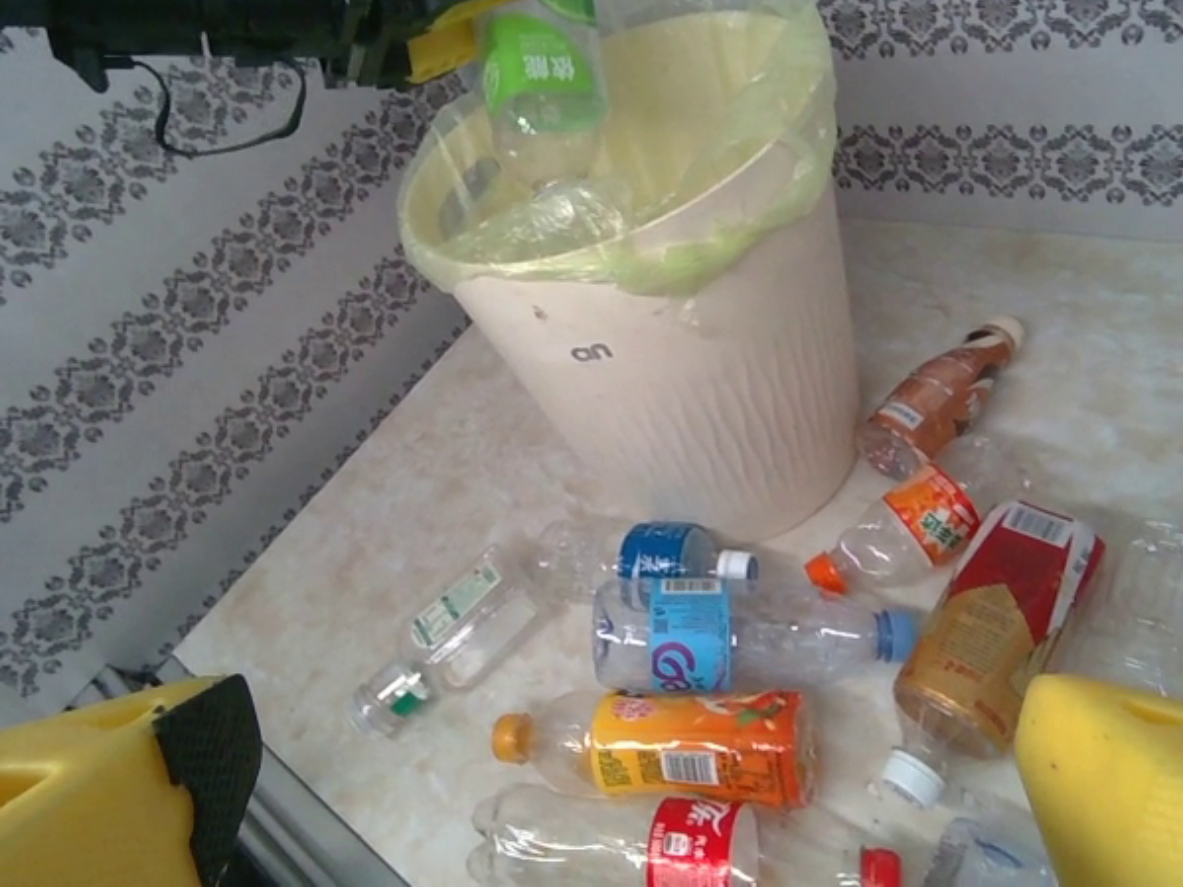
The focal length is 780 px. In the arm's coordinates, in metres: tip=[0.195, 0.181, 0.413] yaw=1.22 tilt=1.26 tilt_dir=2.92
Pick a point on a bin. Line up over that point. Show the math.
Bin: pixel (692, 376)
Spot straight below the gripper: below the image
Offset right in the image ≈ -0.039 m
Offset up in the image ≈ 0.288 m
Image right, in the arm's axes = (cos(yaw), sin(yaw)) = (cos(1.22), sin(1.22)) = (0.344, 0.939)
Image up, in the arm's axes = (-sin(yaw), cos(yaw)) = (-0.939, 0.344)
Move = offset right × image right + offset up × image up = -0.039 × (0.344, 0.939) + 0.288 × (-0.939, 0.344) = (-0.284, 0.062) m
Goal = tip + move = (0.195, 0.181) + (-0.284, 0.062) = (-0.089, 0.243) m
Distance to move = √((-0.284)² + 0.062²) = 0.291 m
Lined up already (within 0.02 m)? 0.291 ≥ 0.02, so no
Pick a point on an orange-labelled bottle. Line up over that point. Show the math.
Orange-labelled bottle: pixel (731, 745)
Spot straight below the gripper: below the image
Offset right in the image ≈ -0.068 m
Offset up in the image ≈ 0.136 m
Image right, in the arm's axes = (cos(yaw), sin(yaw)) = (cos(1.22), sin(1.22)) = (0.344, 0.939)
Image up, in the arm's axes = (-sin(yaw), cos(yaw)) = (-0.939, 0.344)
Move = offset right × image right + offset up × image up = -0.068 × (0.344, 0.939) + 0.136 × (-0.939, 0.344) = (-0.151, -0.017) m
Goal = tip + move = (0.195, 0.181) + (-0.151, -0.017) = (0.044, 0.164) m
Distance to move = √((-0.151)² + (-0.017)²) = 0.152 m
Lined up already (within 0.02 m)? 0.152 ≥ 0.02, so no
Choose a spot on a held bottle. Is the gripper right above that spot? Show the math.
Held bottle: pixel (538, 78)
Spot straight below the gripper: below the image
Offset right in the image ≈ -0.067 m
Offset up in the image ≈ 0.358 m
Image right, in the arm's axes = (cos(yaw), sin(yaw)) = (cos(1.22), sin(1.22)) = (0.344, 0.939)
Image up, in the arm's axes = (-sin(yaw), cos(yaw)) = (-0.939, 0.344)
Move = offset right × image right + offset up × image up = -0.067 × (0.344, 0.939) + 0.358 × (-0.939, 0.344) = (-0.359, 0.060) m
Goal = tip + move = (0.195, 0.181) + (-0.359, 0.060) = (-0.164, 0.241) m
Distance to move = √((-0.359)² + 0.060²) = 0.364 m
Lined up (within 0.02 m)? 0.364 ≥ 0.02, so no
